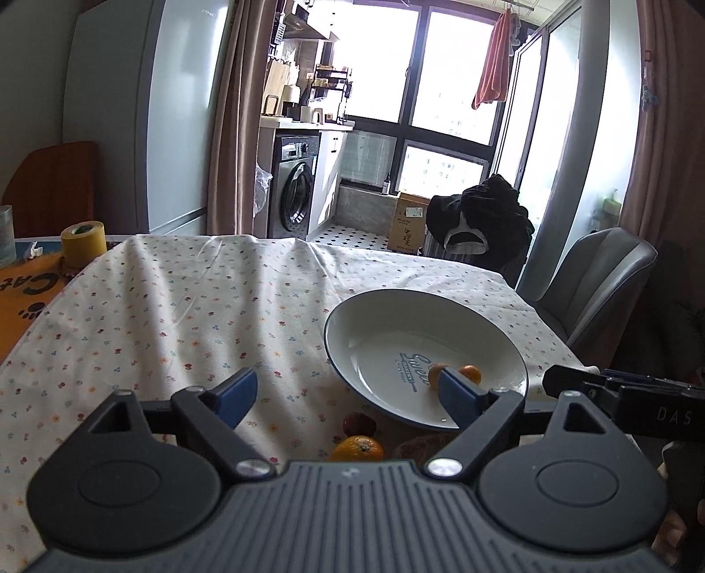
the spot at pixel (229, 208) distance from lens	121.0cm
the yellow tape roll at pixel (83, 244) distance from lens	37.1cm
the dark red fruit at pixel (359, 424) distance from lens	23.4cm
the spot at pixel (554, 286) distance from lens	115.5cm
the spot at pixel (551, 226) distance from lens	115.7cm
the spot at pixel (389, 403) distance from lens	27.4cm
